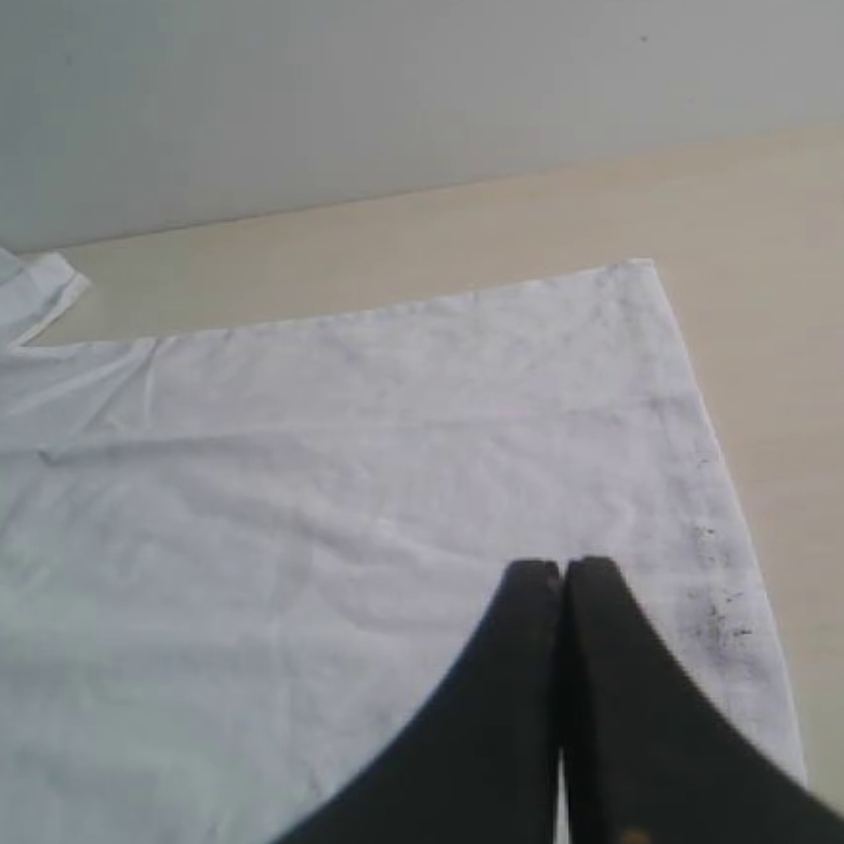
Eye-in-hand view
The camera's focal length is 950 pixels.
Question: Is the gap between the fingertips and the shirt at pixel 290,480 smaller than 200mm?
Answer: No.

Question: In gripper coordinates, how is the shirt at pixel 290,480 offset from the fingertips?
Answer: Left 117mm / down 121mm / forward 282mm.

